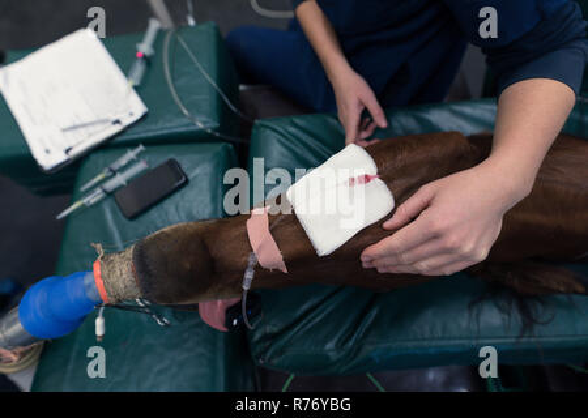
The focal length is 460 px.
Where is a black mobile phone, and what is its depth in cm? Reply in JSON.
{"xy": [150, 188], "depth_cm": 87.8}
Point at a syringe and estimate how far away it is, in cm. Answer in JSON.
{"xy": [106, 188], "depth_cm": 88.7}
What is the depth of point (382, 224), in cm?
63.1
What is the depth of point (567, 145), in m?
0.736
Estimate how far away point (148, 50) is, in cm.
97.9
